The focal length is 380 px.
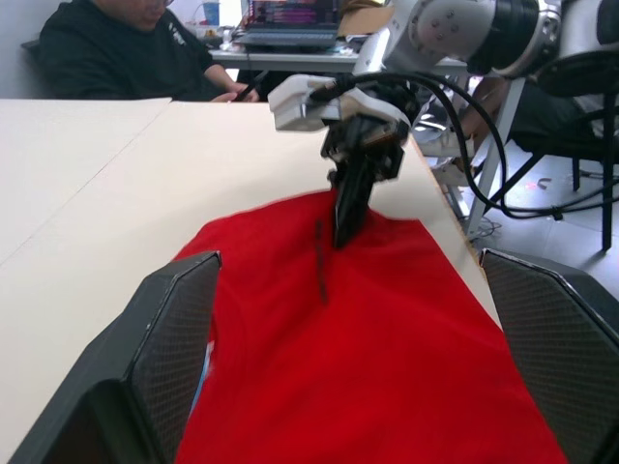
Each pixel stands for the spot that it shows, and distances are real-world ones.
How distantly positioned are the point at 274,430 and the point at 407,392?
0.074m

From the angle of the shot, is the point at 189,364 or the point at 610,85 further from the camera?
the point at 610,85

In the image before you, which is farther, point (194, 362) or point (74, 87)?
point (74, 87)

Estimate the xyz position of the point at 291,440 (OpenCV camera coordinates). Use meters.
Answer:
(-0.008, 0.102, 0.183)

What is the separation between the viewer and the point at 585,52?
0.849 ft

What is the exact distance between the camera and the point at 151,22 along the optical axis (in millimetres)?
916

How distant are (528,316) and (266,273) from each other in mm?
202

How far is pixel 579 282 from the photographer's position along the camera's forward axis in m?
0.071

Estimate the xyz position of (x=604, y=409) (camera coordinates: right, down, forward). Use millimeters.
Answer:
(48, 29, 61)

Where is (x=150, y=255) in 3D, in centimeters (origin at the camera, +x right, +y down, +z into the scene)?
(-12.3, 1.9, 29.5)

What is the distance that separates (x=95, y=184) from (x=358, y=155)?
0.930ft

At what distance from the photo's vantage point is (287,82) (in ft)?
0.902

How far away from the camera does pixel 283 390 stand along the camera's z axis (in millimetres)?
204

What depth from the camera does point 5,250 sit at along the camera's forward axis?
303 mm

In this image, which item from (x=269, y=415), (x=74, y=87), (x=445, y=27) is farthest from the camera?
(x=74, y=87)

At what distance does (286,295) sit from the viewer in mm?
254

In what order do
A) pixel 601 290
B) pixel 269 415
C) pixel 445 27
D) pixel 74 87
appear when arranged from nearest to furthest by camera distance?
pixel 601 290 → pixel 269 415 → pixel 445 27 → pixel 74 87

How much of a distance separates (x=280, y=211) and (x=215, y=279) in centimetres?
22.8

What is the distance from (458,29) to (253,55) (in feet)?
2.584

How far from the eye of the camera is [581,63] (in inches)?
10.42

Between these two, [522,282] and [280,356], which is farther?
[280,356]

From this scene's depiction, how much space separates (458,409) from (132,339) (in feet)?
0.618

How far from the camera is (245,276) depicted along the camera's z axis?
0.862 ft
